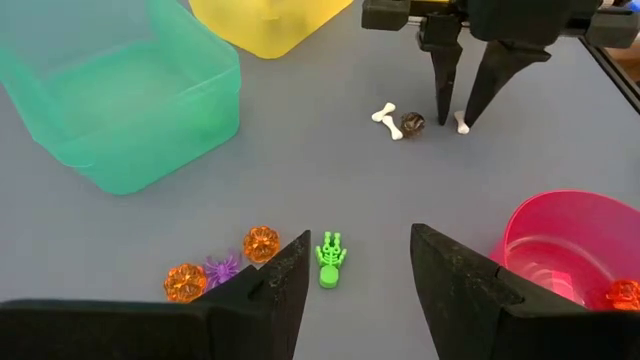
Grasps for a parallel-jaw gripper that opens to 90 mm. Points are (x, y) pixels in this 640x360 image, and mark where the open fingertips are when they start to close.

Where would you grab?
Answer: [[180, 241], [209, 321]]

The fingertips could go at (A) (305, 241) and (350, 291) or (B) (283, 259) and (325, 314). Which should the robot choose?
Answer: A

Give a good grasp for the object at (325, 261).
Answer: [[299, 261], [361, 261]]

